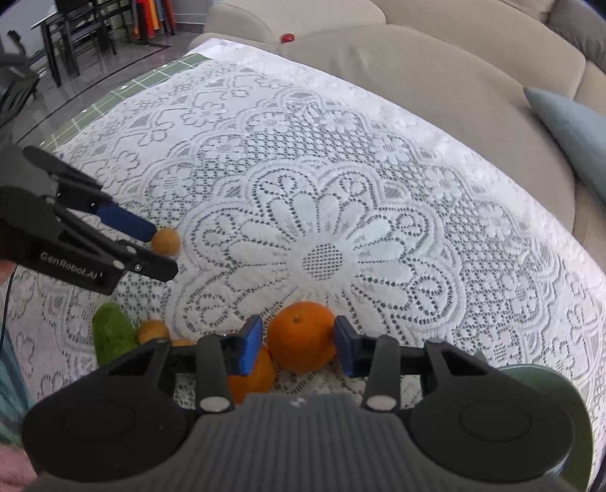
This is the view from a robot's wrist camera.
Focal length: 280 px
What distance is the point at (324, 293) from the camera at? The camera is 21.6 centimetres from the point at (324, 293).
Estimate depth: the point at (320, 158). Around 29.3 centimetres.
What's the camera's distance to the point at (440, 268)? The point at (440, 268) sits about 23.0 centimetres away.
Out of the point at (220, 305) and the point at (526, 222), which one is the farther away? That's the point at (526, 222).
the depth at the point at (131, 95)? Depth: 38.5 centimetres.
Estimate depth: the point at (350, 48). Approximately 48.2 centimetres.
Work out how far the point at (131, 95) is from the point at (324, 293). Approximately 48.1 centimetres.
